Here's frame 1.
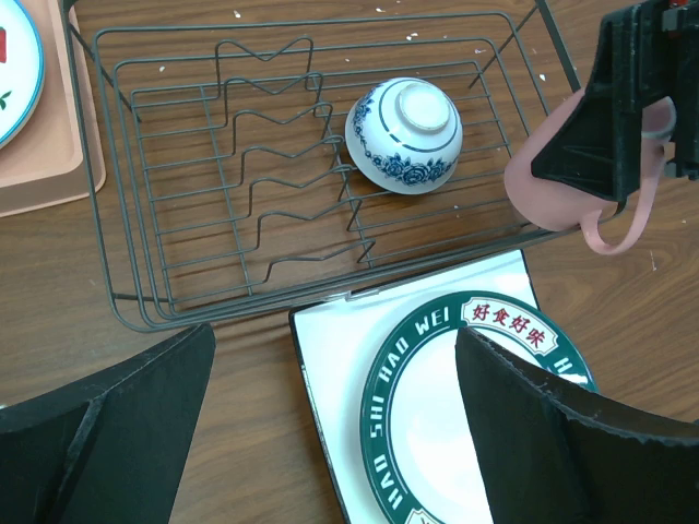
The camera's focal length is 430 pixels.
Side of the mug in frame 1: right.
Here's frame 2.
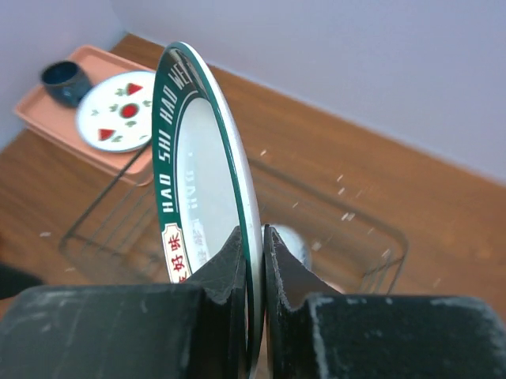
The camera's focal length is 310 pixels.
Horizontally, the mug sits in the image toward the left.
